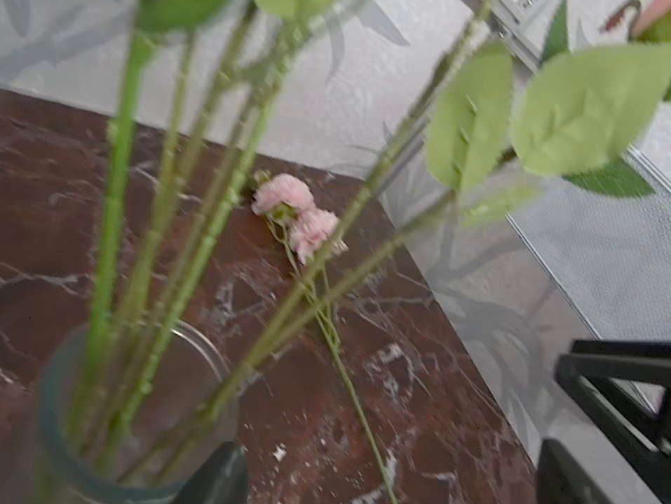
Please report the distance between the lens and the spot at 492,385.
1) 781 millimetres 2) 433 millimetres
Answer: 1)
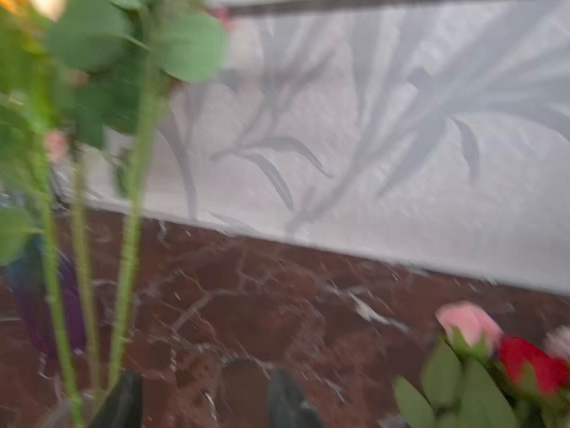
Please report the distance between the lens and the spot at 569,206.
1) 532 millimetres 2) 277 millimetres
Answer: 1)
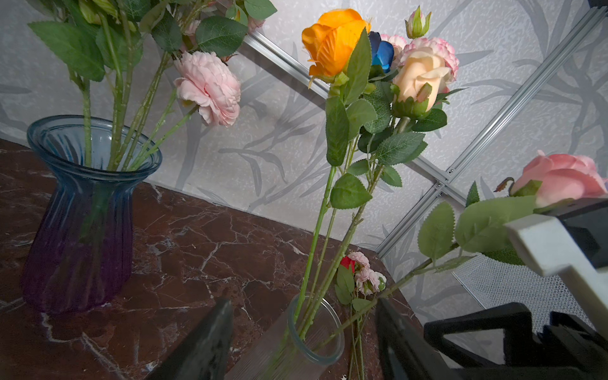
Please report the distance between the lens and the spot at 86,204.
1) 319 millimetres 2) 219 millimetres
Answer: 2)
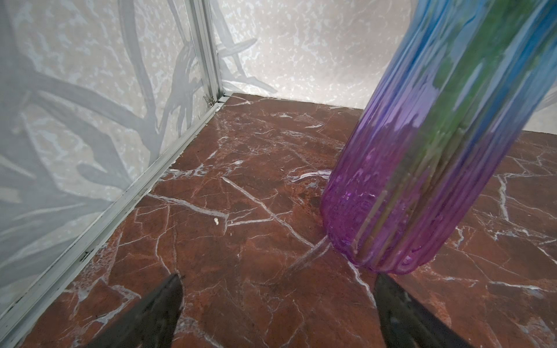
Please report the distance between the lens and the spot at 277,21.
1) 78 millimetres 2) 131 millimetres 3) 219 millimetres 4) 365 millimetres
Answer: 4)
